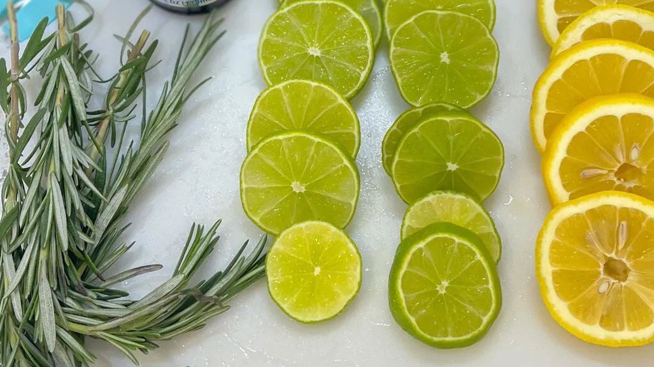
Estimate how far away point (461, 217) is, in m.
0.349
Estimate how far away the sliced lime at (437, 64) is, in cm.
36.6
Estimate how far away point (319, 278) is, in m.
0.344
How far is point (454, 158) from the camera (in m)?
0.352
